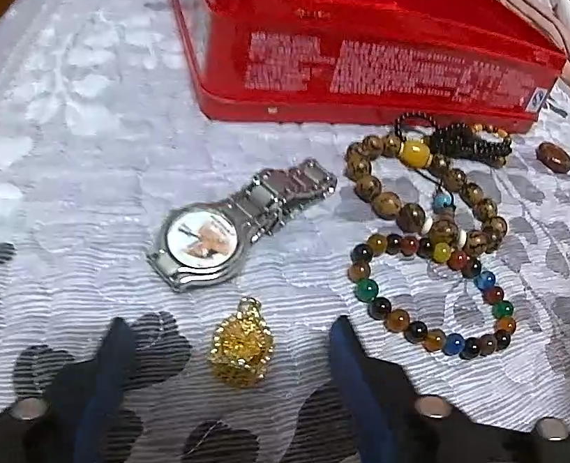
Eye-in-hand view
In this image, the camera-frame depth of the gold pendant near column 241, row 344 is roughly 12.6 cm.
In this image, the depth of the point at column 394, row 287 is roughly 15.8 cm.
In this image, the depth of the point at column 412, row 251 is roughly 16.9 cm.
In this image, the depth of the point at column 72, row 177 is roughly 15.8 cm.
